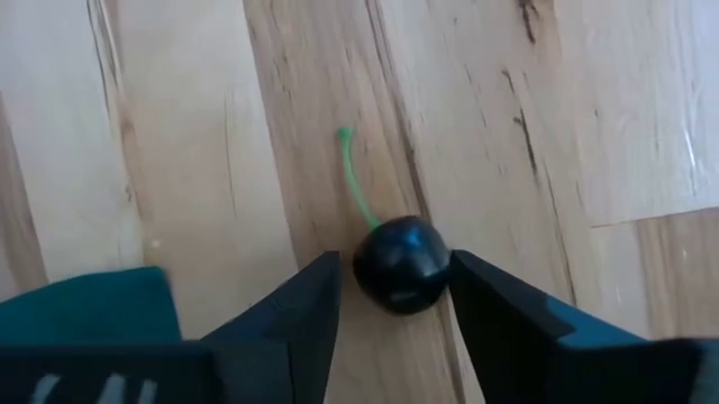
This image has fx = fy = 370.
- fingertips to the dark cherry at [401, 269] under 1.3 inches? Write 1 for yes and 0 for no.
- 1
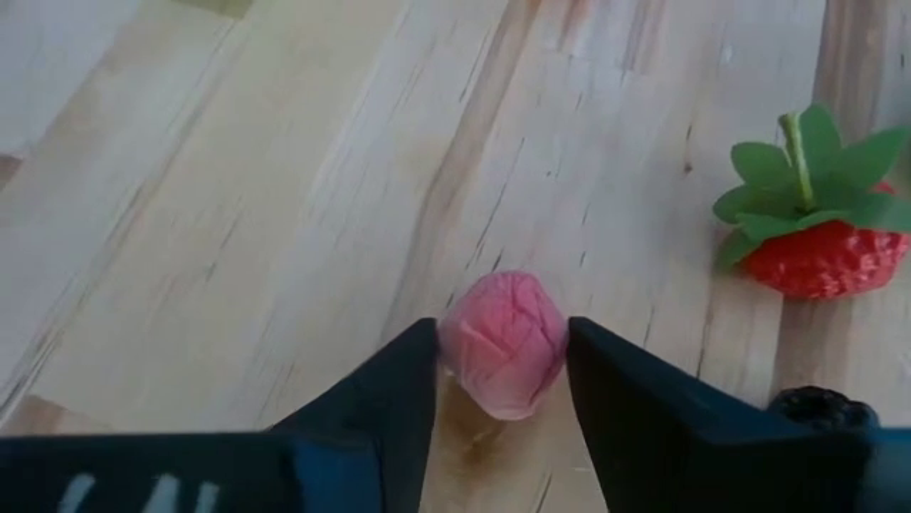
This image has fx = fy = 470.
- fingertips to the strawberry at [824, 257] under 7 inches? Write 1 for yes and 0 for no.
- 1
